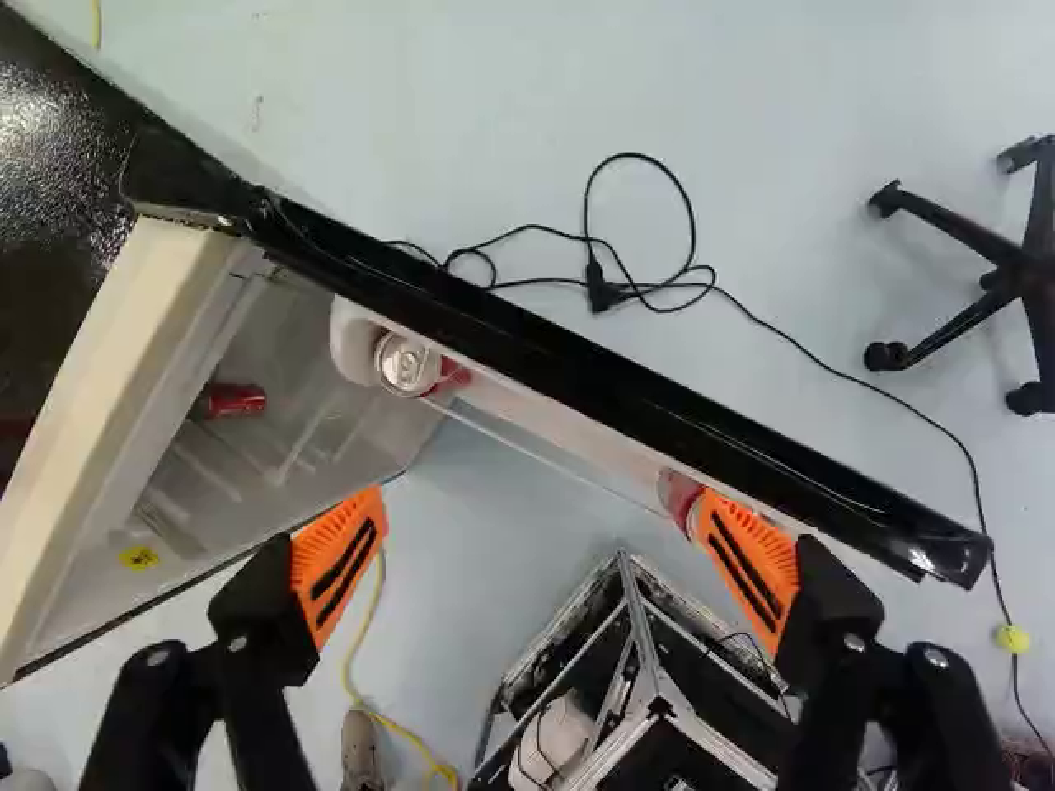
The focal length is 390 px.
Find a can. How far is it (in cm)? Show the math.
Location: (407, 366)
Edge pixels: (374, 355), (439, 380)
Size in pixels = sqrt((439 - 374)^2 + (380 - 355)^2) = 70 px
True size: about 5.5 cm
Depth = focal length * true size / size in pixels = 390 * 5.5 / 70 = 30.6 cm
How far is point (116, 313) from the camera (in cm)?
24.4
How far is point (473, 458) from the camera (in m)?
1.052
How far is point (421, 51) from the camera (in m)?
1.007
